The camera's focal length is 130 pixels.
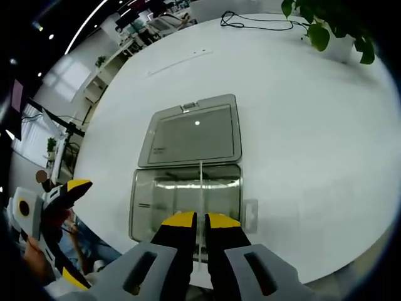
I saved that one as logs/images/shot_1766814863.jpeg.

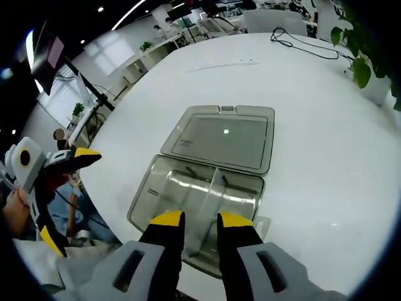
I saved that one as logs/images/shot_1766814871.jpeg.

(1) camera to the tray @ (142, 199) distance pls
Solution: The tray @ (142, 199) appears at a camera distance of 181 millimetres.
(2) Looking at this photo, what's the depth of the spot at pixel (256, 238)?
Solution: Looking through the camera, the spot at pixel (256, 238) is about 66 millimetres away.
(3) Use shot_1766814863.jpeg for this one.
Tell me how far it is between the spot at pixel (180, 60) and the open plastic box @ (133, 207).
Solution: The distance of the spot at pixel (180, 60) from the open plastic box @ (133, 207) is about 453 millimetres.
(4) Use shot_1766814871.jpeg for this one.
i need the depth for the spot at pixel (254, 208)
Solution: The spot at pixel (254, 208) has a depth from the camera of 148 millimetres.
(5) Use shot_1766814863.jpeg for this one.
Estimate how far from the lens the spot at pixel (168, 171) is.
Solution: By my estimate, the spot at pixel (168, 171) is 189 millimetres from the camera.
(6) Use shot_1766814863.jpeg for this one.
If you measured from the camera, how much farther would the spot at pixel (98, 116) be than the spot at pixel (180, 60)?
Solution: From the viewpoint, the spot at pixel (98, 116) is farther than the spot at pixel (180, 60) by approximately 134 millimetres.
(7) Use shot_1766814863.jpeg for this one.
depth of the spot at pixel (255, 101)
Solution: In camera coordinates, the spot at pixel (255, 101) has a depth of 209 millimetres.
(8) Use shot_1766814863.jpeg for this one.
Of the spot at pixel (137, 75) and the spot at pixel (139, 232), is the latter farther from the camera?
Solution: No
